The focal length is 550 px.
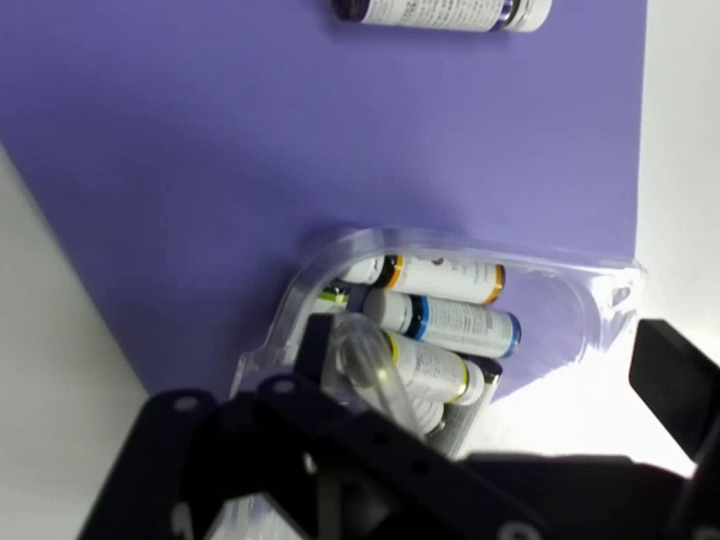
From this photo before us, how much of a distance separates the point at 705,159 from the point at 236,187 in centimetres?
25.0

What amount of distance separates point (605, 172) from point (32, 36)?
0.244 m

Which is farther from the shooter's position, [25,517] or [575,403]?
[575,403]

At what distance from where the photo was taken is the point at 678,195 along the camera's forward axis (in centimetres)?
29.6

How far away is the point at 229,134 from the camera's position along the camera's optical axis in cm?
20.3

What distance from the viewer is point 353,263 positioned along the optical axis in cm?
22.1

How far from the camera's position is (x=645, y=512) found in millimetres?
82

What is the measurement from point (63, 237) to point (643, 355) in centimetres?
19.4

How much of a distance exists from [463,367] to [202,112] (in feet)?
0.452

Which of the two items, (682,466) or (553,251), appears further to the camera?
(682,466)

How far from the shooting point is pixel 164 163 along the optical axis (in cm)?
20.0

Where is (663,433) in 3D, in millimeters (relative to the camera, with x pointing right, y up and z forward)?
(225, -121, 397)

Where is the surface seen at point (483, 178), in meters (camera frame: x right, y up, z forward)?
(0.056, 0.041, 0.247)

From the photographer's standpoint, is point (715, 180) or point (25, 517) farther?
point (715, 180)

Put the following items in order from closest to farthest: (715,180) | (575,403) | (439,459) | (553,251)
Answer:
(439,459), (553,251), (715,180), (575,403)

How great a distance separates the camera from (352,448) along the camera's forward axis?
8.8 centimetres

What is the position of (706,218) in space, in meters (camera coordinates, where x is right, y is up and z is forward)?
(0.202, 0.030, 0.313)

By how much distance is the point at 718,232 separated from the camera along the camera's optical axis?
0.323 meters

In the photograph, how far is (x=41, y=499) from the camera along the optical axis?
0.792ft

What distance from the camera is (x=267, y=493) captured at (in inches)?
4.62

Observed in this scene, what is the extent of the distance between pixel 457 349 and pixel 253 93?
131 mm

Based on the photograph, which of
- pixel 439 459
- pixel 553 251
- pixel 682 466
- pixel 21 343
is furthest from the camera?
pixel 682 466
